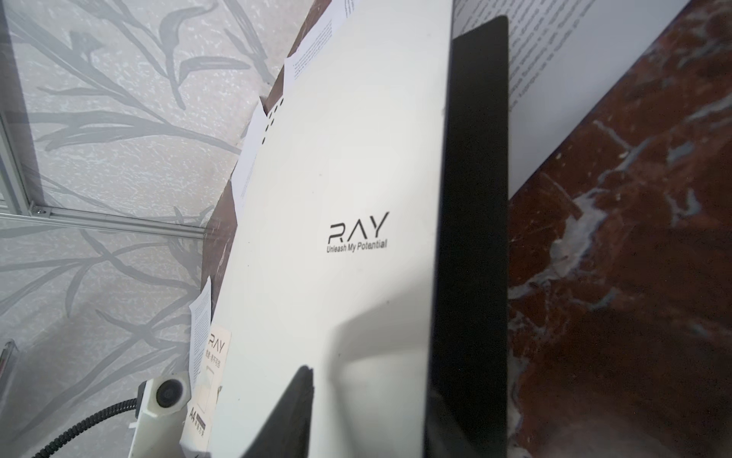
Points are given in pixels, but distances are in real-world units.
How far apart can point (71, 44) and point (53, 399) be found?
0.681m

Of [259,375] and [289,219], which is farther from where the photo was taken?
[289,219]

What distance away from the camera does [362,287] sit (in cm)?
9.3

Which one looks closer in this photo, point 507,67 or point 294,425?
point 294,425

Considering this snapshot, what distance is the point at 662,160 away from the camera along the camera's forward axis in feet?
0.346

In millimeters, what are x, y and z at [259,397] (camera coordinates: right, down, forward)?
(-51, 83, 138)

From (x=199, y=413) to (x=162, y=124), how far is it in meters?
0.572

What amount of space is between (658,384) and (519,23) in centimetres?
18.2

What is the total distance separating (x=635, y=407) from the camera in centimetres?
10.2

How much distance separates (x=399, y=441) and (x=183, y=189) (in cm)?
83.6

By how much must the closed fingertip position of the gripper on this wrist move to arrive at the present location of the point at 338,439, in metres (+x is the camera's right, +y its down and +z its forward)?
(-0.005, 0.014, -0.009)

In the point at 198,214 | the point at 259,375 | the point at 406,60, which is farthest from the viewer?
the point at 198,214

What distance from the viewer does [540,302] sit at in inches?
5.13

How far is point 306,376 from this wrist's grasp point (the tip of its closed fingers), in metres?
0.018

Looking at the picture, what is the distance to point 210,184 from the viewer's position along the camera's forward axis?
2.402ft

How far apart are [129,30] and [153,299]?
637 millimetres

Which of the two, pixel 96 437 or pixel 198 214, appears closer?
pixel 96 437

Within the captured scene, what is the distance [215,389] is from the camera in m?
0.193

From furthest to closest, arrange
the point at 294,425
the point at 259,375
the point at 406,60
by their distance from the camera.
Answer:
1. the point at 259,375
2. the point at 406,60
3. the point at 294,425

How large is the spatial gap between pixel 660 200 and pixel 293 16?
51.5 centimetres

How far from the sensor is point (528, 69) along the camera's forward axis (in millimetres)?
148

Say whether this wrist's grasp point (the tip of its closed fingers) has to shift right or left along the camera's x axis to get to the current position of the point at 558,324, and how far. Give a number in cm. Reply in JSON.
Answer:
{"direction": "right", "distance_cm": 9.8}

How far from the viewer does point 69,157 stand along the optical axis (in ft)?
1.871

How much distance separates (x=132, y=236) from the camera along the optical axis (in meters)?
0.780

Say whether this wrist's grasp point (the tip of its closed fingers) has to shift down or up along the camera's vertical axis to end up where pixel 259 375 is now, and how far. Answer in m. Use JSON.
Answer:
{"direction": "down", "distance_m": 0.025}

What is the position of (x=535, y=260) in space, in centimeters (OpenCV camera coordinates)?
(9.3, 1.4, 13.4)

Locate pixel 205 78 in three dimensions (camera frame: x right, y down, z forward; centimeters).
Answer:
(-28.8, -27.2, 49.2)
